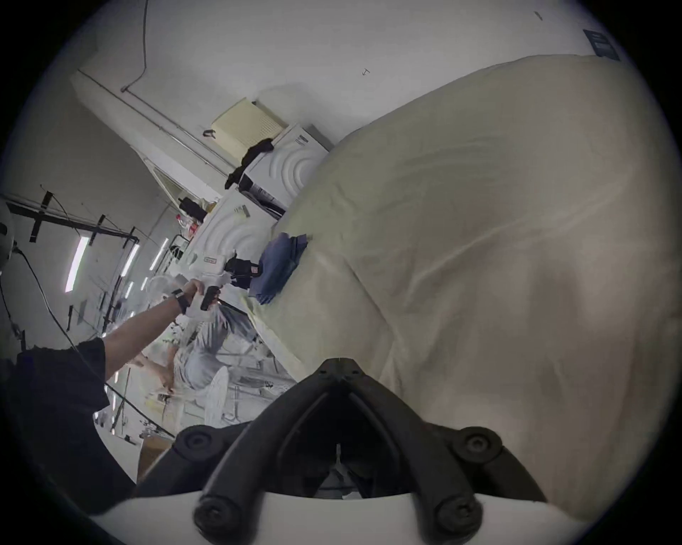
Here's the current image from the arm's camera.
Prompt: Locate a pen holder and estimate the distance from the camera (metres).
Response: This image doesn't seem to have a pen holder in it.

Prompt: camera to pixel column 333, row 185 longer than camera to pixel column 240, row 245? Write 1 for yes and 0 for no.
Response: 0

